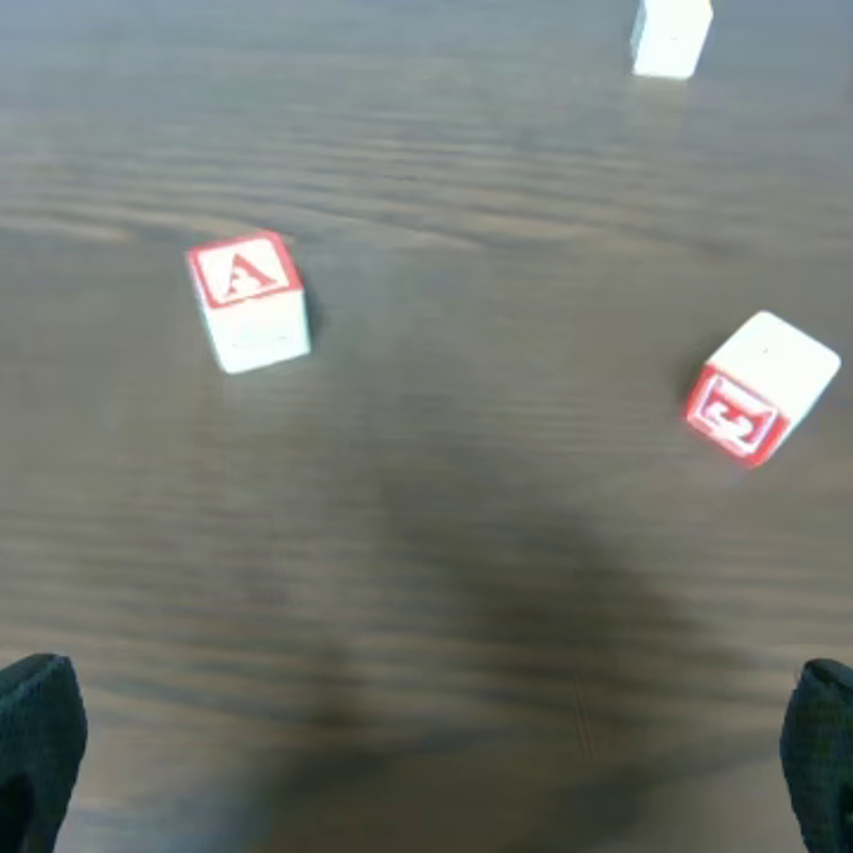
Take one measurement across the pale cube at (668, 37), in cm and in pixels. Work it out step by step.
Real size ≈ 3.3 cm
Endpoints: (634, 34), (702, 41)
Apparent size = sqrt((702 - 634)^2 + (41 - 34)^2) = 68 px
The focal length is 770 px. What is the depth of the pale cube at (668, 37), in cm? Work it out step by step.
Distance from the camera = focal length * real size / apparent size = 770 * 3.3 / 68 = 37.4 cm
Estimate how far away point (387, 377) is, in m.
0.260
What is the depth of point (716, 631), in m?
0.213
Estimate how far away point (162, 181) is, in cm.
31.5
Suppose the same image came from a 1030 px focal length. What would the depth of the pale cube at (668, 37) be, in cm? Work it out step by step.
Distance from the camera = focal length * real size / apparent size = 1030 * 3.3 / 68 = 50.0 cm
